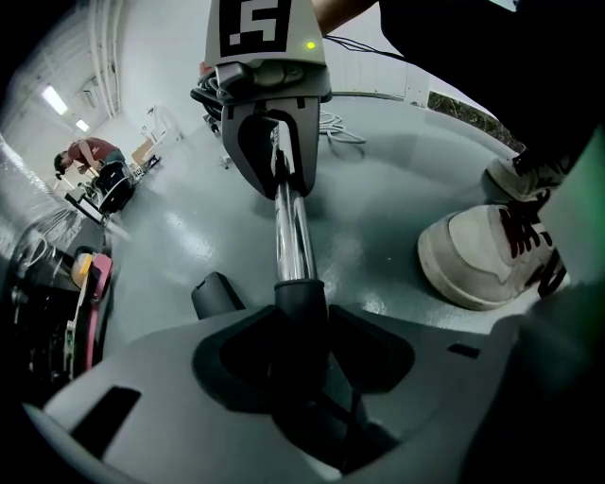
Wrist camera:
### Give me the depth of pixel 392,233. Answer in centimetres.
about 15 cm

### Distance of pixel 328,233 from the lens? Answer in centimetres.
about 17 cm

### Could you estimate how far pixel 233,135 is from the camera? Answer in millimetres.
about 119 mm

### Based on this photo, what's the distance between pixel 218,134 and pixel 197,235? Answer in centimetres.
about 72 cm

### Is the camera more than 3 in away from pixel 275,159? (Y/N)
Y

